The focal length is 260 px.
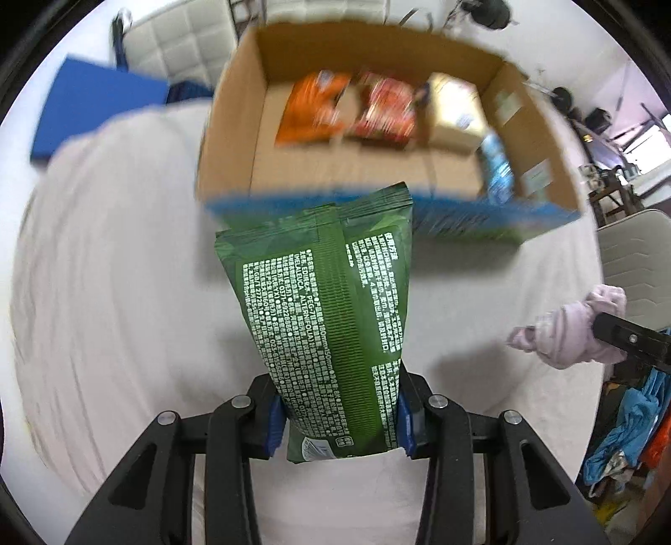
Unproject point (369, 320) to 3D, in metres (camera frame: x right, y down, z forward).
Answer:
(0.009, 0.011, 0.074)

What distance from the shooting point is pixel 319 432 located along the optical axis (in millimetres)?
84

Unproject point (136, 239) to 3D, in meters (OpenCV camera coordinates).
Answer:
(-0.216, -0.048, 0.212)

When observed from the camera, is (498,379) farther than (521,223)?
Yes

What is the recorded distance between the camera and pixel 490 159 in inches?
8.97

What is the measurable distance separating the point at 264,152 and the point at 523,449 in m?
0.288

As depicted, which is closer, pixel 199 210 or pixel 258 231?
pixel 258 231

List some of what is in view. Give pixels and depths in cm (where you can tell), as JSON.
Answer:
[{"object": "green soft pack", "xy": [331, 305], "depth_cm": 7.4}, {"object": "orange packet", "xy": [312, 106], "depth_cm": 21.8}, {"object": "blue pack", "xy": [496, 167], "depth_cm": 22.3}, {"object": "beige carton", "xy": [455, 113], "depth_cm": 20.9}, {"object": "red packet", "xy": [383, 110], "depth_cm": 22.6}, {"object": "open cardboard box", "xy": [227, 138]}]

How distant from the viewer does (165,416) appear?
6.0 cm

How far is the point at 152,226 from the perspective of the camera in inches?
8.47

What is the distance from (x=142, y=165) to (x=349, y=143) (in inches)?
9.98

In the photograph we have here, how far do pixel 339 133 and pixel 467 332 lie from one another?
235 mm

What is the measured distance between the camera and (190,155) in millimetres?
231

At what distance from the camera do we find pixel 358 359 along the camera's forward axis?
0.247ft

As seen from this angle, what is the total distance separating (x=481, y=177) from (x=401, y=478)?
1.072 feet

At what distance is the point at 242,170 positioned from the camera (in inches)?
8.01

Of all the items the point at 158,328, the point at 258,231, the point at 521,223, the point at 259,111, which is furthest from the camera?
the point at 259,111

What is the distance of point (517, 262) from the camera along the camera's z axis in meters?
0.231
